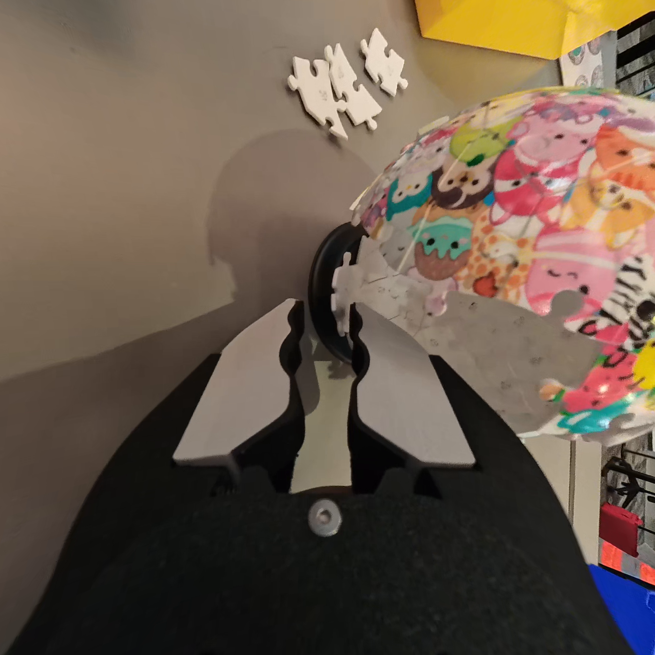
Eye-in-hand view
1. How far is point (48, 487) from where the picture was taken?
9.4 cm.
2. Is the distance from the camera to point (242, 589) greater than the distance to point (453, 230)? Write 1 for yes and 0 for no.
0
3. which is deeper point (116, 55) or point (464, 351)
Point (116, 55).
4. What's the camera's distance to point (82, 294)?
9.7 cm.
